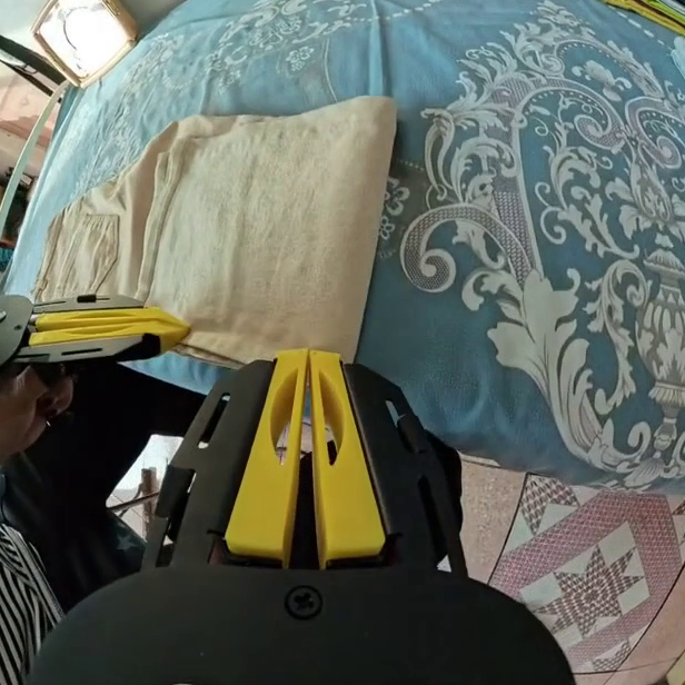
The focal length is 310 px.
Question: distance from camera to the spot at x=187, y=247?
Options: 27.3 centimetres | 17.8 centimetres
Answer: 27.3 centimetres

Question: distance from camera to the spot at x=167, y=504?
Options: 11.8 centimetres | 3.0 centimetres | 6.0 centimetres
Answer: 6.0 centimetres

Question: distance from camera to the spot at x=275, y=260?
Options: 10.8 centimetres | 22.9 centimetres | 2.4 centimetres | 5.1 centimetres
Answer: 22.9 centimetres

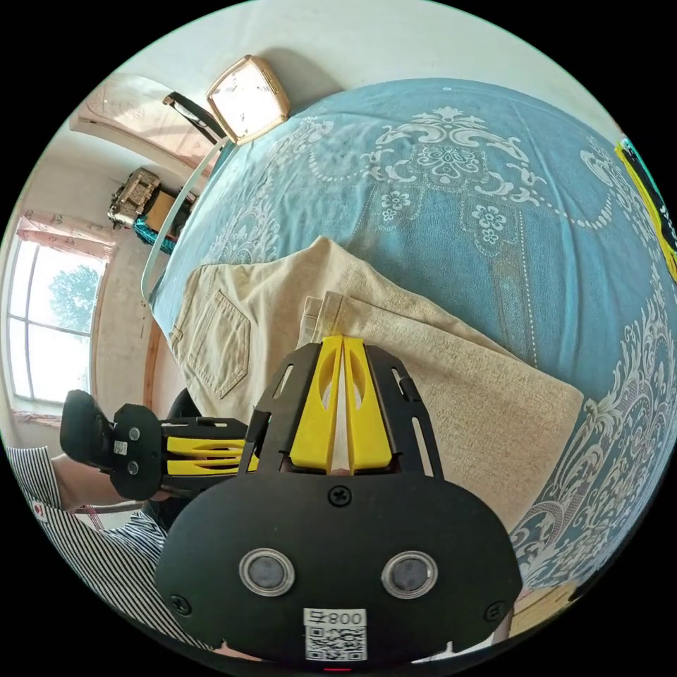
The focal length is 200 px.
Question: distance from camera to the spot at x=247, y=407?
Options: 13.9 centimetres | 24.4 centimetres | 75.1 centimetres | 42.8 centimetres
Answer: 24.4 centimetres

Question: distance from camera to the spot at x=446, y=262?
Options: 35.3 centimetres | 16.3 centimetres
Answer: 16.3 centimetres

Question: distance from camera to the spot at x=343, y=182?
Options: 23.9 centimetres | 35.7 centimetres
Answer: 23.9 centimetres

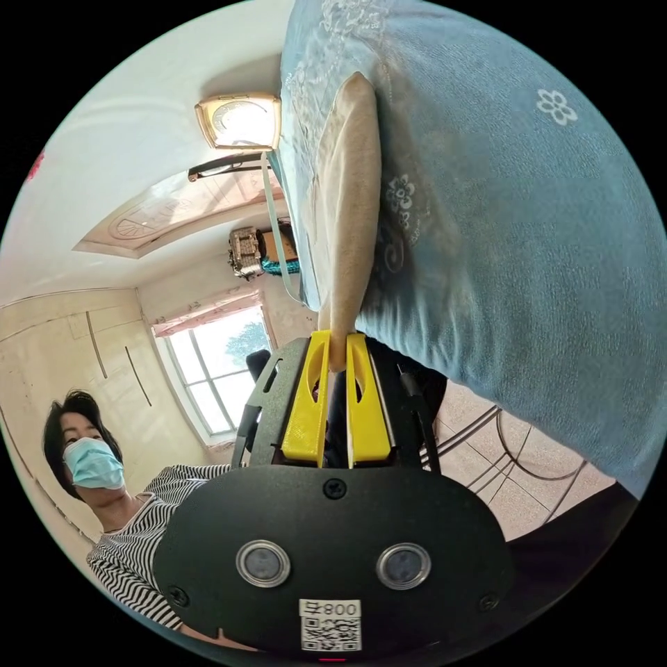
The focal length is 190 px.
Question: distance from camera to the spot at x=210, y=276?
Options: 88.9 centimetres | 149.6 centimetres | 251.9 centimetres
Answer: 251.9 centimetres

Question: distance from camera to the spot at x=460, y=239?
Options: 9.5 centimetres | 3.1 centimetres | 1.8 centimetres | 5.5 centimetres
Answer: 9.5 centimetres

Question: distance from camera to the spot at x=181, y=332?
Options: 185.1 centimetres | 276.4 centimetres
Answer: 276.4 centimetres

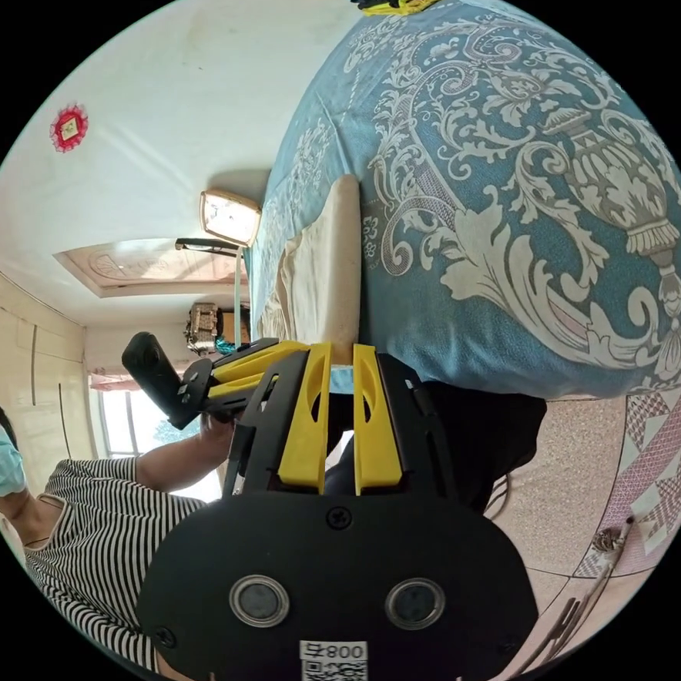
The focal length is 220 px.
Question: distance from camera to the spot at x=159, y=268?
Options: 73.8 centimetres | 35.9 centimetres | 151.9 centimetres
Answer: 151.9 centimetres

Question: distance from camera to the spot at x=314, y=235?
Options: 70.0 centimetres | 47.5 centimetres | 32.2 centimetres | 21.8 centimetres
Answer: 32.2 centimetres

Question: distance from camera to the spot at x=516, y=339?
Options: 5.8 centimetres | 9.5 centimetres | 3.6 centimetres
Answer: 9.5 centimetres

